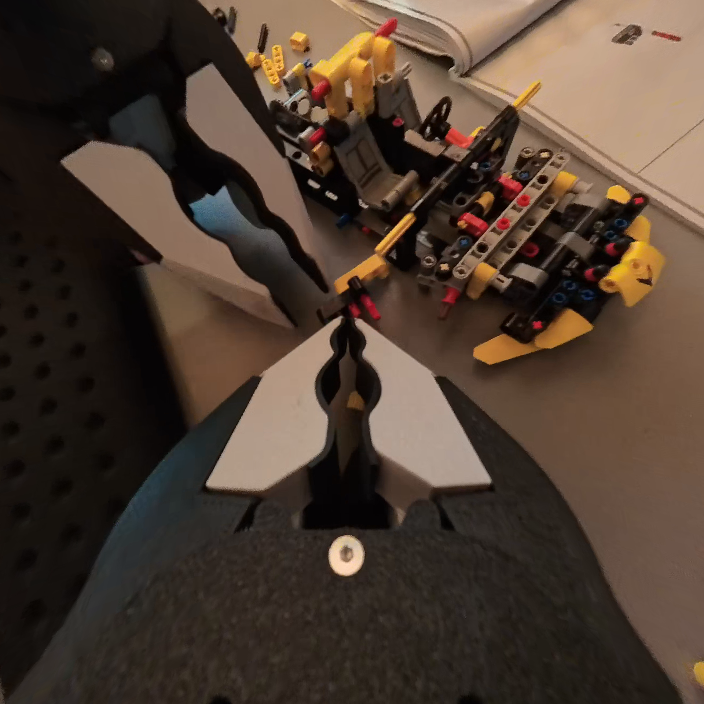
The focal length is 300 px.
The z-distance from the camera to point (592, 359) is 14 cm.
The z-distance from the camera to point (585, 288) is 13 cm.
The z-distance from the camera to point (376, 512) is 14 cm.
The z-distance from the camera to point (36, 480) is 14 cm.
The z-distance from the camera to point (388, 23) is 14 cm.
